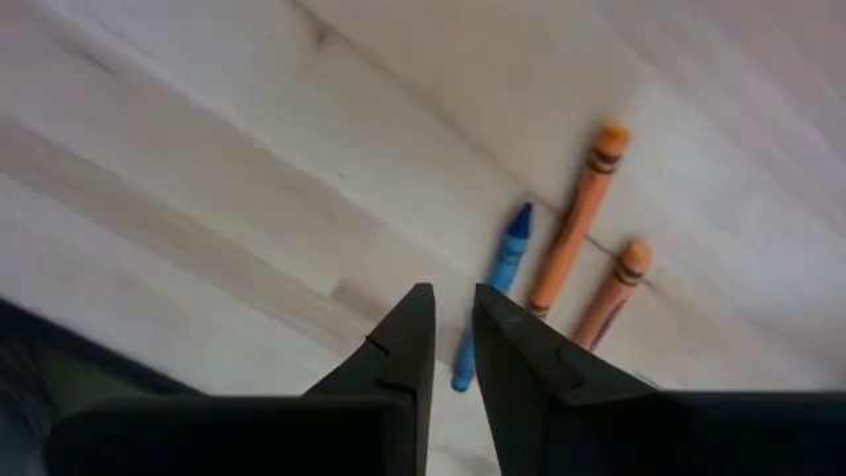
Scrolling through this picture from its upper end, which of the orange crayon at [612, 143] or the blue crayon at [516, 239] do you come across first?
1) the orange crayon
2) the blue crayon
1

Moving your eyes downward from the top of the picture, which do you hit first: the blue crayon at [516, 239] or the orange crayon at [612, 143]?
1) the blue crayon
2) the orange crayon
2

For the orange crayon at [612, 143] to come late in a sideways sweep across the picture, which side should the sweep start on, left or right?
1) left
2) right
1

